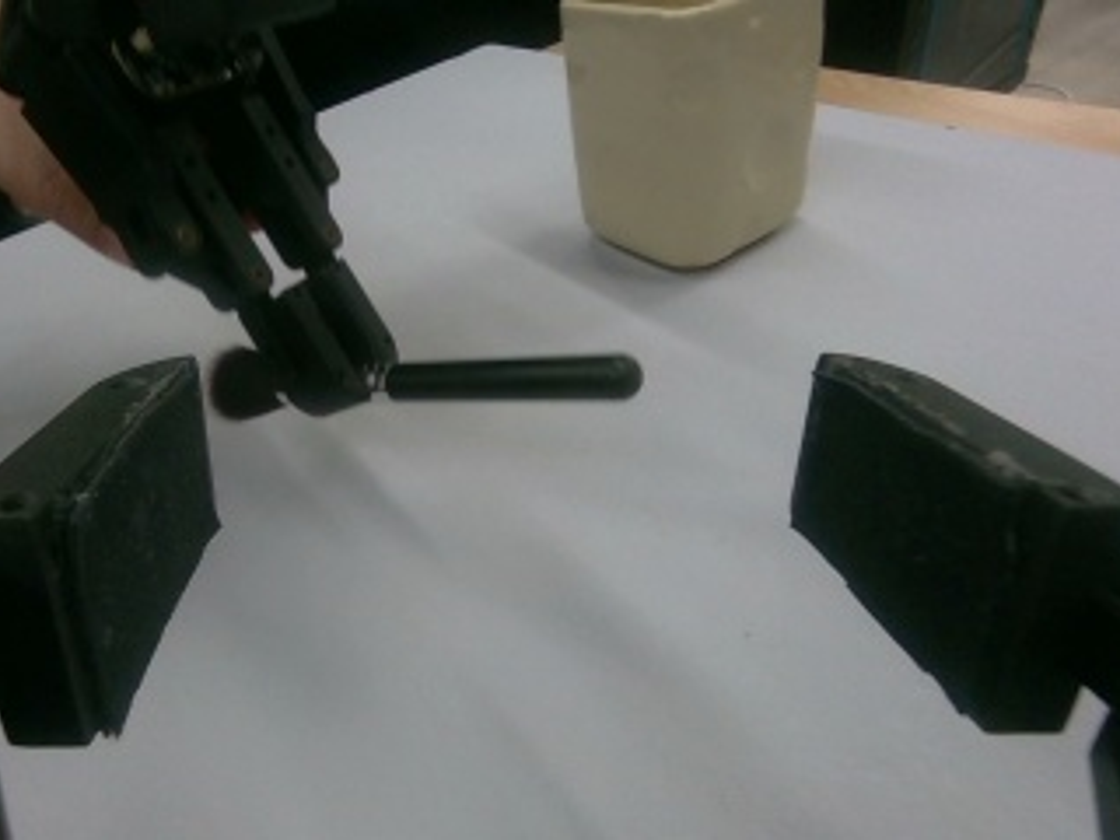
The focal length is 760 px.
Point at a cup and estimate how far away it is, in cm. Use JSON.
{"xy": [691, 71], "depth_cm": 27.4}
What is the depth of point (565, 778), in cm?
18.0
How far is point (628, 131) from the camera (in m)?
0.309
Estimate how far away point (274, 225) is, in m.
0.228
